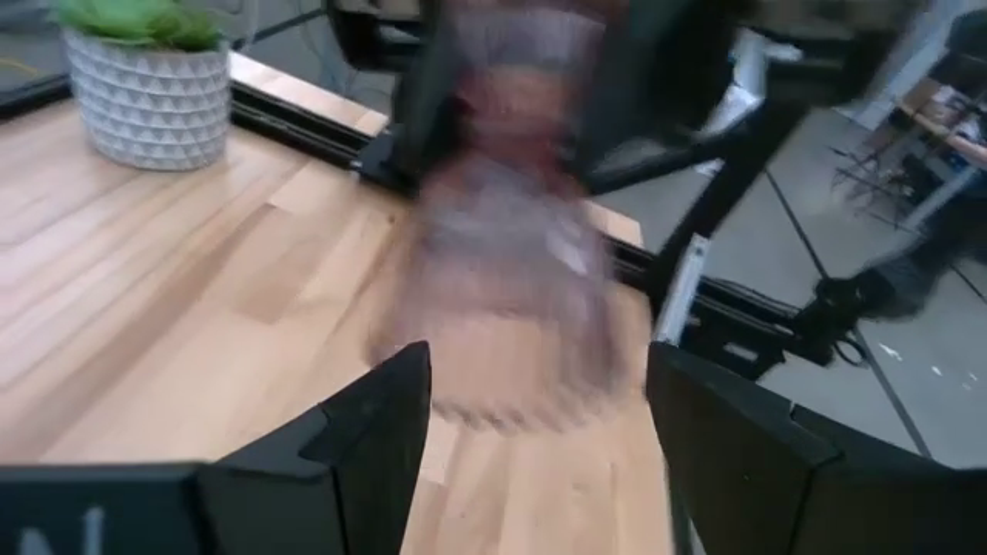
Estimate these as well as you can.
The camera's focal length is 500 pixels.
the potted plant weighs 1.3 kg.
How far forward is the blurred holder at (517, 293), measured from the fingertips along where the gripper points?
Projected onto the approach axis, the distance from the fingertips to the blurred holder at (517, 293) comes to 0.9 cm.
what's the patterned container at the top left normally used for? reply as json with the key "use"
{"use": "holding a plant"}
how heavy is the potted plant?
the potted plant weighs 1.3 kg.
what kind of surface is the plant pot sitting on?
a light wooden tabletop
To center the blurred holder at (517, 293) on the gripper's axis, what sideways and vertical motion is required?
Lining the jaws up with the blurred holder at (517, 293) requires a translation of 0.6 cm left and 1.4 cm up.
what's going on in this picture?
a dark two-fingered gripper is over a light wooden table, with a blurry see-through reddish object between its fingers and a potted green plant off to the left.
